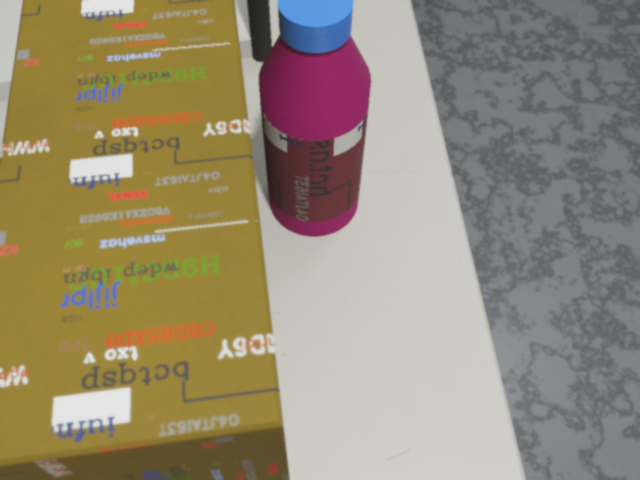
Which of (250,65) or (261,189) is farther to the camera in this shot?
(250,65)

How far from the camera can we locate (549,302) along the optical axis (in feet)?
4.051

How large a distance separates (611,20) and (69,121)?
178.0 cm

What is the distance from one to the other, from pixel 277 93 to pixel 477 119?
1.267m

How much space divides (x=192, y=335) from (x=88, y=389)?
0.067 feet

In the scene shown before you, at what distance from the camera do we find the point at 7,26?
426 millimetres

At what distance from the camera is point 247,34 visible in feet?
1.393

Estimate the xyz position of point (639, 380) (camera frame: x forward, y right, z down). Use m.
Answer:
(1.156, 0.559, 0.246)

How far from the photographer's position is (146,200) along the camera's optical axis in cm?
13.9

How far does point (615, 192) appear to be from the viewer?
137.3cm

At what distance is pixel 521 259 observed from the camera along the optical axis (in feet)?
4.211

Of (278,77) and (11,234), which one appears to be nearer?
(11,234)

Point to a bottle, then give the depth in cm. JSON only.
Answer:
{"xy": [314, 117], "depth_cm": 28.1}

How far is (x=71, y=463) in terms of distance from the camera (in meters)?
0.116

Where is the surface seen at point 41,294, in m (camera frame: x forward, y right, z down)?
(0.127, -0.054, 0.010)

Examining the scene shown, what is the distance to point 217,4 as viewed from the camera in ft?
0.567

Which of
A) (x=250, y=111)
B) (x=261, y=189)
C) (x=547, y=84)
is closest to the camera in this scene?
(x=261, y=189)
